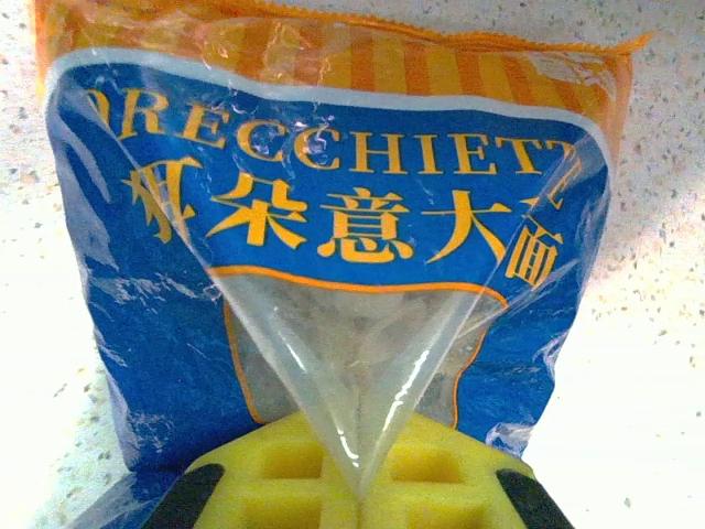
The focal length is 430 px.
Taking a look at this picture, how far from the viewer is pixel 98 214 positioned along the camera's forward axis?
0.080m

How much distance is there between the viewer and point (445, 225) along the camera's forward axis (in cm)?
8.8

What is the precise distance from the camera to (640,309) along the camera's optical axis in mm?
178

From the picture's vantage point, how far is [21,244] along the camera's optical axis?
148 millimetres

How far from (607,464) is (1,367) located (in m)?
0.235

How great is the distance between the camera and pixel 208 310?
0.265ft

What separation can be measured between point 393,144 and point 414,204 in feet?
0.049

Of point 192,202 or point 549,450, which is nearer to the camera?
point 192,202

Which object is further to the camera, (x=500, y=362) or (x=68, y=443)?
(x=68, y=443)

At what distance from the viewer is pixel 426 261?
8.4cm

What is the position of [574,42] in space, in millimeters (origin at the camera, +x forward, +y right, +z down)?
(173, 90, -90)

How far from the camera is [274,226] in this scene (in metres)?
0.080

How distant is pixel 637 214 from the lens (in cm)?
17.7

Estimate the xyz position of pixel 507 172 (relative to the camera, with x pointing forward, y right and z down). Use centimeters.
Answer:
(9.5, 3.4, -2.0)

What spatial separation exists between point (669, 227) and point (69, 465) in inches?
9.90

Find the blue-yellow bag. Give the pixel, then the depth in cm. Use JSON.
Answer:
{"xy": [331, 220], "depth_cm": 8.4}

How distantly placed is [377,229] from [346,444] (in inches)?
1.57

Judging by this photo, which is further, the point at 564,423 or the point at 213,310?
the point at 564,423
